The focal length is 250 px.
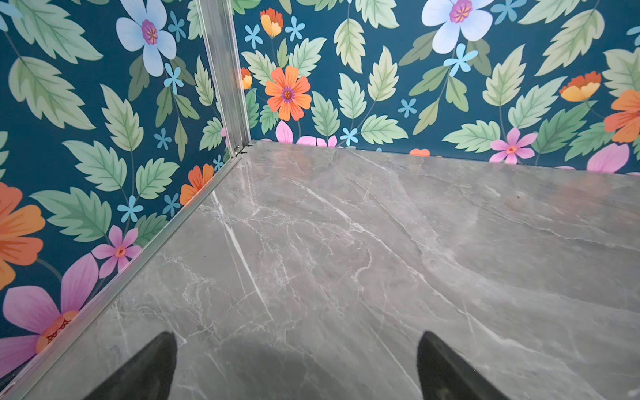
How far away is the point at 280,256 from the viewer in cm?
24.8

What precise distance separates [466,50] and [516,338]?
0.337 m

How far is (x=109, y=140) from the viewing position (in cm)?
24.6

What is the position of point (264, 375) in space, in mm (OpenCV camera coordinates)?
(-39, 114, 167)

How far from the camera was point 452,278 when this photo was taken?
9.23 inches

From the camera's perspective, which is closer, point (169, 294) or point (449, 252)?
point (169, 294)

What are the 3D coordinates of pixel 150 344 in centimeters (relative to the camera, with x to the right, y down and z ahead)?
(-5.7, 4.5, 7.7)

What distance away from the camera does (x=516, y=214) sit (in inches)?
12.11

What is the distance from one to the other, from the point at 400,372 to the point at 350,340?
37 millimetres

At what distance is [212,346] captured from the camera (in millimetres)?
179

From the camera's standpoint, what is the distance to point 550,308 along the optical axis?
214 millimetres

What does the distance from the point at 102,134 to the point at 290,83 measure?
11.21 inches

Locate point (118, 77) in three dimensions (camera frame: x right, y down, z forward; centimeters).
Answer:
(-21.7, -12.3, 24.8)

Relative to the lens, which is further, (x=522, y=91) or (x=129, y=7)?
(x=522, y=91)

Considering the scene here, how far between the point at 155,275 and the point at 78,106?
166mm

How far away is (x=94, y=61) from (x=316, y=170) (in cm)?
28.0

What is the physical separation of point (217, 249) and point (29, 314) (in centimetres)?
16.4

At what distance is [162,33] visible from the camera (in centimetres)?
29.7

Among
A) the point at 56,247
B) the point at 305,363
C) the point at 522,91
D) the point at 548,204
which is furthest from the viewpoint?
the point at 522,91

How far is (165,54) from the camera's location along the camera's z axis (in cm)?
30.5

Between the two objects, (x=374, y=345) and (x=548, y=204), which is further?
(x=548, y=204)

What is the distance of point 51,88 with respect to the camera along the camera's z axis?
19.4cm

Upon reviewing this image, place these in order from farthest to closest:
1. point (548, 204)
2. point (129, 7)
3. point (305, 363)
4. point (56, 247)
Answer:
1. point (548, 204)
2. point (129, 7)
3. point (56, 247)
4. point (305, 363)
